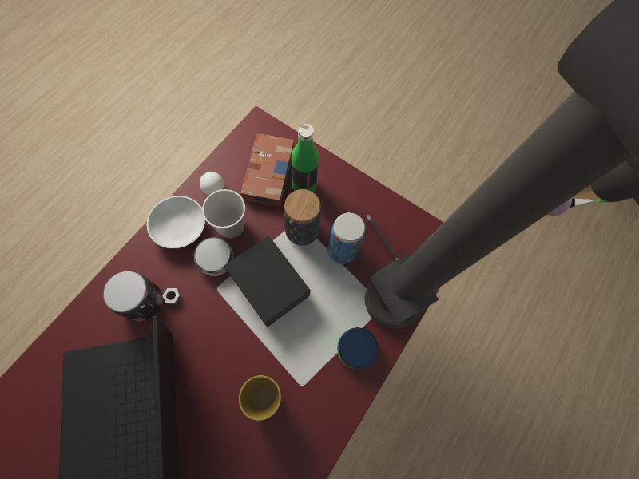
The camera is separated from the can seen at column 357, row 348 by 0.8 m.
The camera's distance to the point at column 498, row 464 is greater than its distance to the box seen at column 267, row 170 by 0.5 m.
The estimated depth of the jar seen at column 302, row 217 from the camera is 0.8 m.
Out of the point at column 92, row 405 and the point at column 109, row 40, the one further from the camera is the point at column 109, row 40.
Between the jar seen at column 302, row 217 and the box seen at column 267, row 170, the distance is 0.2 m.
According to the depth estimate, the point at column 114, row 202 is 1.8 m from the camera.
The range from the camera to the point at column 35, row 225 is 1.7 m.
